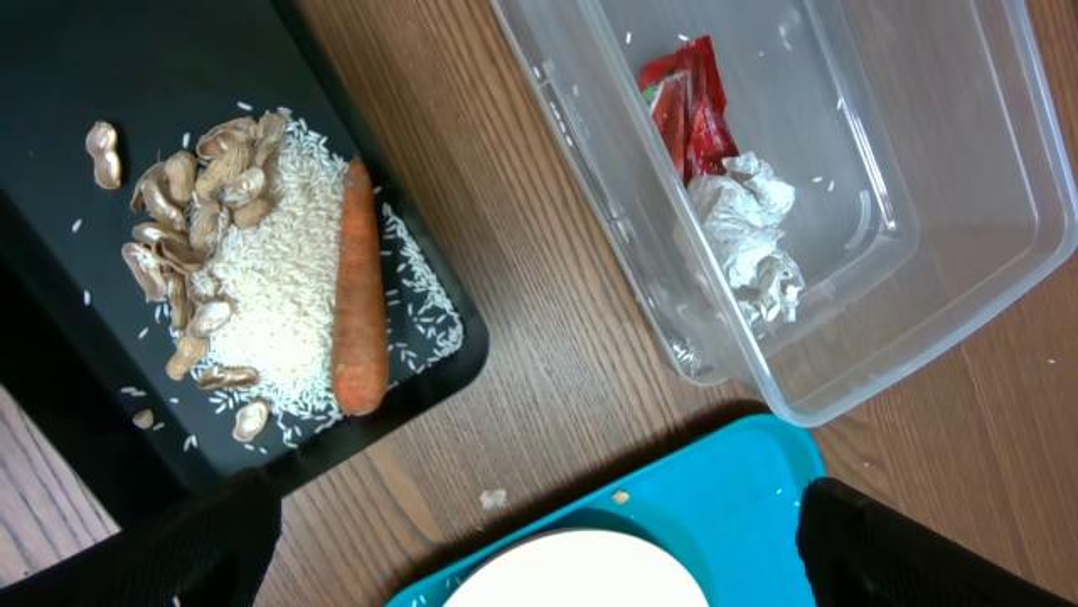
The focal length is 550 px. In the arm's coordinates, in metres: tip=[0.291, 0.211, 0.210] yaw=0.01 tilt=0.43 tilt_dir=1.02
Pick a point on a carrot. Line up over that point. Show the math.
Carrot: pixel (361, 339)
Where the gripper would land: (448, 330)
Error right in the picture: about -0.044 m
Error up in the picture: about 0.000 m
Picture right, in the arm's axes = (cos(yaw), sin(yaw)) = (cos(0.01), sin(0.01)) = (1.000, 0.010)
Picture up, in the arm's axes = (-sin(yaw), cos(yaw)) = (-0.010, 1.000)
Move = error right * picture right + error up * picture up = -0.044 * (1.000, 0.010) + 0.000 * (-0.010, 1.000) = (-0.044, 0.000) m
Goal = tip + move = (0.291, 0.211) + (-0.044, 0.000) = (0.247, 0.211) m
Length of the move = sqrt((-0.044)^2 + 0.000^2) = 0.044 m
Lined up before moving (within 0.02 m)? 0.044 >= 0.02, so no
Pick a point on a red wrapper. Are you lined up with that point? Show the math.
Red wrapper: pixel (679, 76)
Where the gripper would land: (448, 330)
Error right in the picture: about 0.119 m
Error up in the picture: about 0.138 m
Picture right, in the arm's axes = (cos(yaw), sin(yaw)) = (cos(0.01), sin(0.01)) = (1.000, 0.010)
Picture up, in the arm's axes = (-sin(yaw), cos(yaw)) = (-0.010, 1.000)
Move = error right * picture right + error up * picture up = 0.119 * (1.000, 0.010) + 0.138 * (-0.010, 1.000) = (0.118, 0.139) m
Goal = tip + move = (0.291, 0.211) + (0.118, 0.139) = (0.409, 0.350) m
Length of the move = sqrt(0.118^2 + 0.139^2) = 0.182 m
Lined up (within 0.02 m)? 0.182 >= 0.02, so no
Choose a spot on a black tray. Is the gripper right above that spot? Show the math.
Black tray: pixel (147, 66)
Where the gripper would land: (448, 330)
Error right in the picture: about -0.140 m
Error up in the picture: about 0.128 m
Picture right, in the arm's axes = (cos(yaw), sin(yaw)) = (cos(0.01), sin(0.01)) = (1.000, 0.010)
Picture up, in the arm's axes = (-sin(yaw), cos(yaw)) = (-0.010, 1.000)
Move = error right * picture right + error up * picture up = -0.140 * (1.000, 0.010) + 0.128 * (-0.010, 1.000) = (-0.141, 0.127) m
Goal = tip + move = (0.291, 0.211) + (-0.141, 0.127) = (0.150, 0.338) m
Length of the move = sqrt((-0.141)^2 + 0.127^2) = 0.190 m
Lined up (within 0.02 m)? 0.190 >= 0.02, so no
